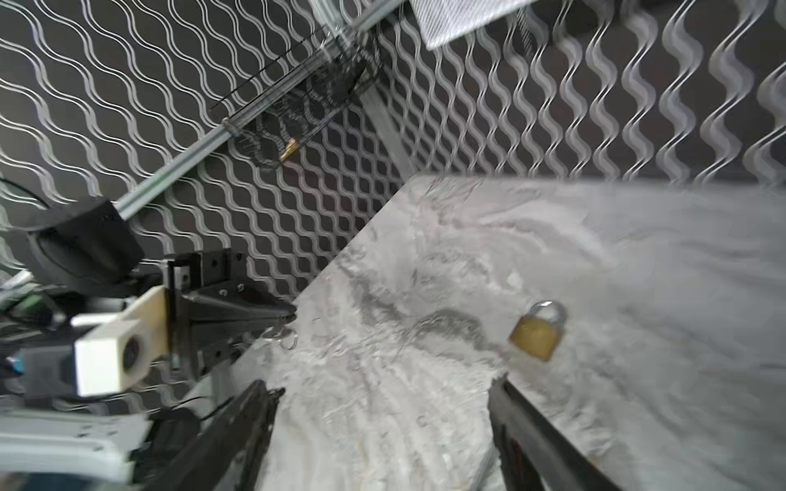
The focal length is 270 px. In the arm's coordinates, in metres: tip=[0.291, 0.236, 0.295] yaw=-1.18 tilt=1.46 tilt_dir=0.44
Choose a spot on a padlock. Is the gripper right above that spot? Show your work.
Padlock: pixel (536, 334)
Spot straight below the gripper: below the image
Offset right in the image: about 0.090 m
Offset up in the image: about 0.168 m
Image right, in the arm's axes = (cos(yaw), sin(yaw)) = (cos(-1.18), sin(-1.18)) = (0.381, -0.925)
Image up, in the arm's axes = (-sin(yaw), cos(yaw)) = (0.925, 0.381)
Move = offset right * image right + offset up * image up = 0.090 * (0.381, -0.925) + 0.168 * (0.925, 0.381) = (0.190, -0.019) m
Goal = tip + move = (0.291, 0.236) + (0.190, -0.019) = (0.481, 0.217) m
Distance to move = sqrt(0.190^2 + (-0.019)^2) = 0.191 m
Lined up (within 0.02 m)? 0.191 >= 0.02, so no
